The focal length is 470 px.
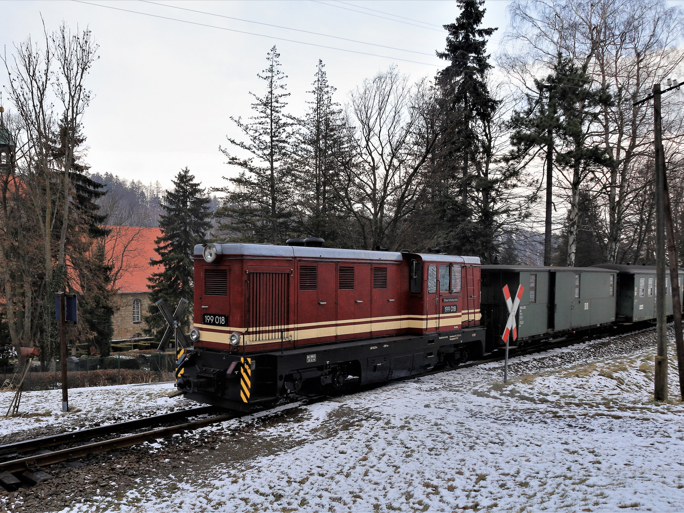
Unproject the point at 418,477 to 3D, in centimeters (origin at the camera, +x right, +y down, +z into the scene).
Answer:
(103, 298, 637)

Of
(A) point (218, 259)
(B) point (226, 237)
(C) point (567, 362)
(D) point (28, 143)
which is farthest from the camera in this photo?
(B) point (226, 237)

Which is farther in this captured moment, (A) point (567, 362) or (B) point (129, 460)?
(A) point (567, 362)

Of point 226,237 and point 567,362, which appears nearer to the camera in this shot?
point 567,362

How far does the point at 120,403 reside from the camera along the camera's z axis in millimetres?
10335

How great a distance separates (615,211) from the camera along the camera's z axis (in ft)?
97.4

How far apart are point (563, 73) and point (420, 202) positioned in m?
11.4

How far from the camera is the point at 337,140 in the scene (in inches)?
986

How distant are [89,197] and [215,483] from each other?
1103 inches

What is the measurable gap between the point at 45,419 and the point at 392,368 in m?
7.54

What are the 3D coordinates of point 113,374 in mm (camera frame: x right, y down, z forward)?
(-11495, 5905, 23517)

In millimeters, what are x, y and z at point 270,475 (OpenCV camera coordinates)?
(-993, 3053, 6571)

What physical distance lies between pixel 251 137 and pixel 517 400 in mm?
23936

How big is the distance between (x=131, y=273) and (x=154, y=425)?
31.0 m

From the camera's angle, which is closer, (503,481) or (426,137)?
(503,481)

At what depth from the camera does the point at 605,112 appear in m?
27.3

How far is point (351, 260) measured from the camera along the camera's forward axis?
1105 centimetres

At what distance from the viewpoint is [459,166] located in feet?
89.4

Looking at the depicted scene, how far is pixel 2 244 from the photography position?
23456 mm

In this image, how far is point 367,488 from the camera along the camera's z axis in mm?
6135

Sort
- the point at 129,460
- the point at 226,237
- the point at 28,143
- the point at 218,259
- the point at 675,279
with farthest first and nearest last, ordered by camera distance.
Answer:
the point at 226,237 > the point at 28,143 > the point at 675,279 > the point at 218,259 > the point at 129,460

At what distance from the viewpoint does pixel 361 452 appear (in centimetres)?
726

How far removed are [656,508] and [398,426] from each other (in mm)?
4123
